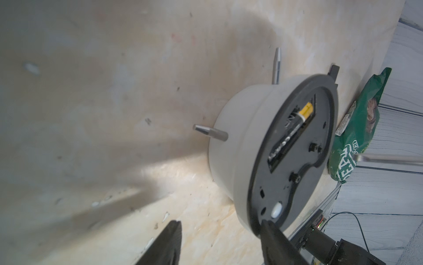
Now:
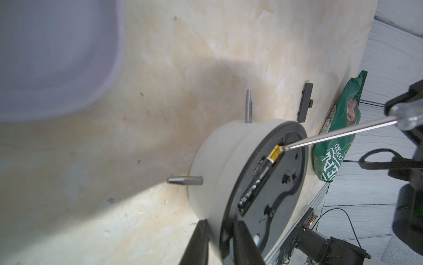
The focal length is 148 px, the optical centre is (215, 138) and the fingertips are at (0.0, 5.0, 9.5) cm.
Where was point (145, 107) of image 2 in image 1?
[191, 30]
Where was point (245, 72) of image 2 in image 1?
[282, 30]
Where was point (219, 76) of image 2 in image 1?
[259, 25]
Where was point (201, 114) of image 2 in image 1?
[238, 60]
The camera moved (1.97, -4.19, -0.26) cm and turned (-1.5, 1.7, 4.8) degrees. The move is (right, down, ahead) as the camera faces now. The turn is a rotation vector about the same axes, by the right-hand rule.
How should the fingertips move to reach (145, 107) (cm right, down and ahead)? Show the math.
Match in image 1: (191, 30)
Lens distortion: small
With the camera's turn undone = (191, 30) rotated by (1.5, -1.7, -4.8) degrees = (177, 26)
Shift in y = 26 - 107 = -81 px
Pixels from centre = 26 - 138 = -112 px
Depth = (focal length * move down - pixels from centre * move ahead) / shift = (148 * (-4.19) - (-112) * (-0.26)) / (-81) = (-620.12 - 29.12) / (-81) = -649.24 / (-81) = 8.0 cm
Right of the camera = (x - centre x) * depth / focal length = (145 - 215) * 8.0 / 148 = -3.8 cm
Down from the camera = (y - centre y) * depth / focal length = (107 - 138) * 8.0 / 148 = -1.7 cm
From the fingertips = (right, down, depth) - fingertips = (-3.8, -1.7, 8.0) - (0.0, 5.0, 9.5) = (-3.8, -6.7, -1.5) cm
Between the fingers? no
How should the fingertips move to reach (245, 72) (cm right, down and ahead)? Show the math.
Match in image 1: (282, 30)
Lens distortion: small
With the camera's turn undone = (282, 30) rotated by (1.5, -1.7, -4.8) degrees = (269, 20)
Shift in y = 20 - 72 = -52 px
Pixels from centre = 20 - 138 = -118 px
Depth = (focal length * move down - pixels from centre * move ahead) / shift = (148 * (-4.19) - (-118) * (-0.26)) / (-52) = (-620.12 - 30.68) / (-52) = -650.8 / (-52) = 12.5 cm
Right of the camera: about 2.6 cm
Down from the camera: about -5.2 cm
From the fingertips = (right, down, depth) - fingertips = (2.6, -5.2, 12.5) - (0.0, 5.0, 9.5) = (2.6, -10.2, 3.0) cm
Between the fingers? no
